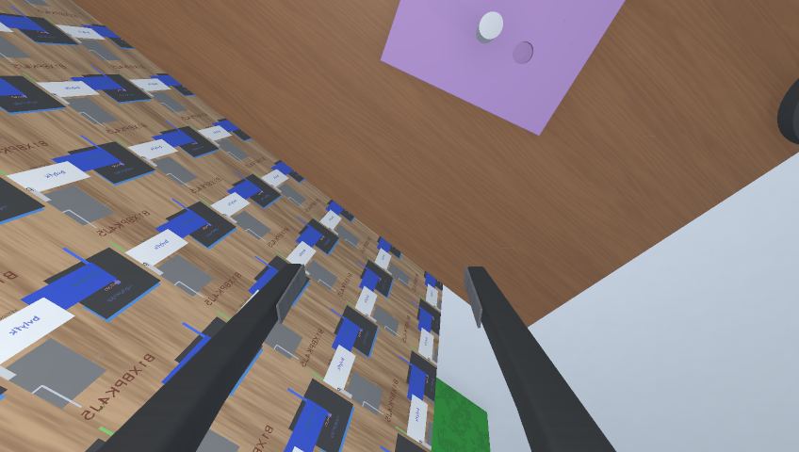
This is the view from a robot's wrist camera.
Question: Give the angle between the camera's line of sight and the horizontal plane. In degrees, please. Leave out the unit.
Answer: 62

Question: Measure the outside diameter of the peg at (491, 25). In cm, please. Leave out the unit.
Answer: 2.0

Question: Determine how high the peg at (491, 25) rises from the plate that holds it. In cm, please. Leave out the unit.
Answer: 5.4

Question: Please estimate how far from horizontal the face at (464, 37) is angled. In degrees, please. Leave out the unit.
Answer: 0

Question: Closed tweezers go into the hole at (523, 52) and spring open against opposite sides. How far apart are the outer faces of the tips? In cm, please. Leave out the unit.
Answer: 2.0

